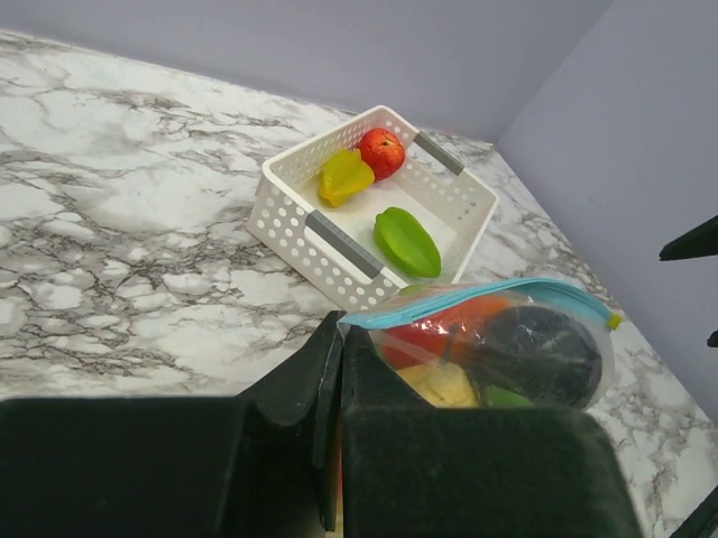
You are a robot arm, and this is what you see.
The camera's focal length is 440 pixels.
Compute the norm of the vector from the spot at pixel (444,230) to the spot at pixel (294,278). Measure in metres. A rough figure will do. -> Close to 0.28 metres.
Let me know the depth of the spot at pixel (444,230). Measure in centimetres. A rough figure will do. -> I'd say 64 centimetres.
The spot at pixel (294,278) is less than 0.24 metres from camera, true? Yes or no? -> No
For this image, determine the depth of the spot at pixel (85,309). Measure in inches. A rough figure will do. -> Somewhere near 13 inches.
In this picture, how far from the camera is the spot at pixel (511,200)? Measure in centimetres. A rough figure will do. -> 83 centimetres or so.
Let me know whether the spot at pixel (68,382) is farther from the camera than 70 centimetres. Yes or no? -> No
